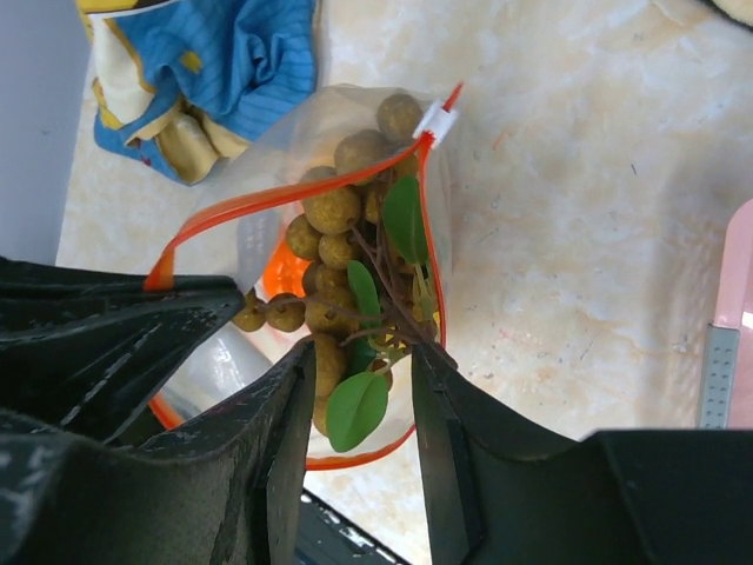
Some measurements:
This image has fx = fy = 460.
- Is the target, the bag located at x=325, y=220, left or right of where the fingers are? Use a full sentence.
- To line up with the bag located at x=325, y=220, the gripper must shift left.
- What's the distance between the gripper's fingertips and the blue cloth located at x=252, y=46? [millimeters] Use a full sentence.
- The distance separating the blue cloth located at x=252, y=46 from the fingertips is 334 mm.
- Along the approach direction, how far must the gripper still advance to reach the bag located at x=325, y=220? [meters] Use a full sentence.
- Along the tool axis, the bag located at x=325, y=220 sits beyond the tool tip by 0.073 m.
